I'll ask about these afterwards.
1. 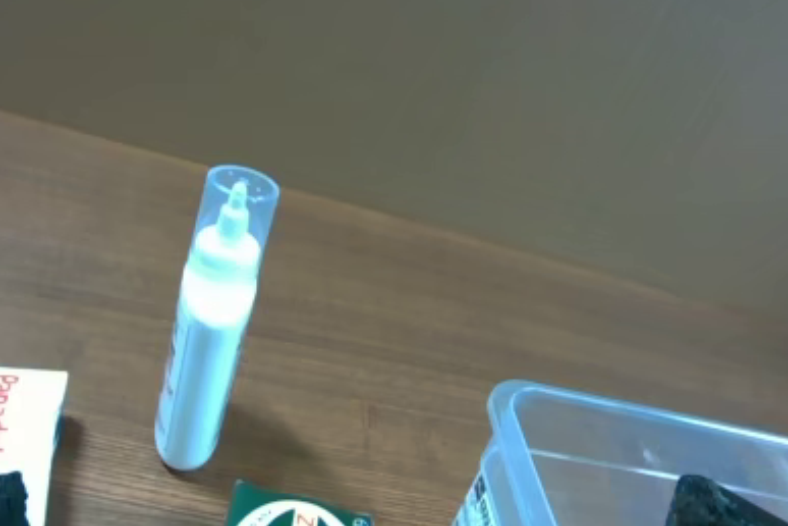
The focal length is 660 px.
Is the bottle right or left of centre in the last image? left
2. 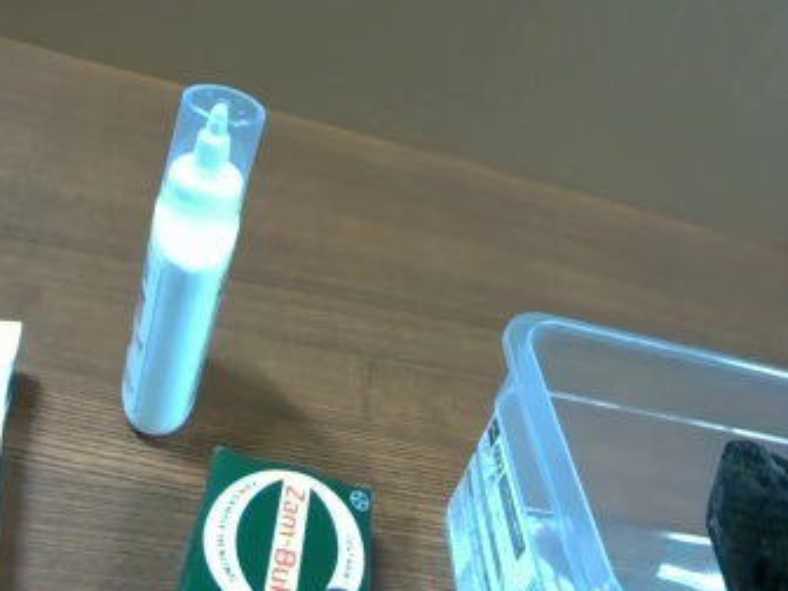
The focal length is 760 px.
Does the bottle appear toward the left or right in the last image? left
